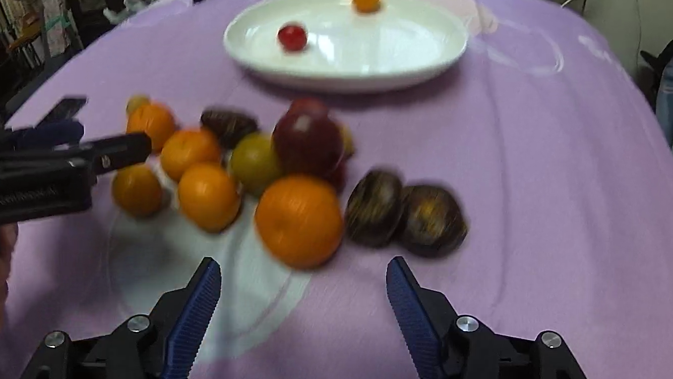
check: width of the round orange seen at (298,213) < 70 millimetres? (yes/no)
yes
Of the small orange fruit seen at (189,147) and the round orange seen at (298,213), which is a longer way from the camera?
the small orange fruit
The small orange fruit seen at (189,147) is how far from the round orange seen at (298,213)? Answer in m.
roughly 0.095 metres
